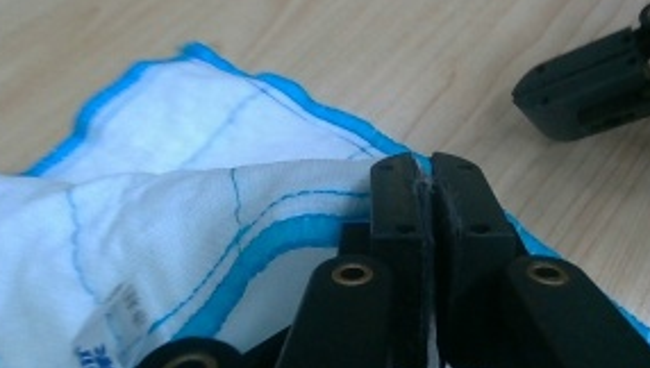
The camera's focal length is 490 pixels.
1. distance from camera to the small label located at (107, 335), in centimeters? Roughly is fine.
15
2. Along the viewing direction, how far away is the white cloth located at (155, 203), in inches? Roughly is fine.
6
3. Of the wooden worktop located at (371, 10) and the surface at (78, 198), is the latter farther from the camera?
Nope.
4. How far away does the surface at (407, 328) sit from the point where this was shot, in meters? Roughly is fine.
0.08
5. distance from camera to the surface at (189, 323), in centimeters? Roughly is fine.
14
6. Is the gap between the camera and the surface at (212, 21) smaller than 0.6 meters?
Yep.
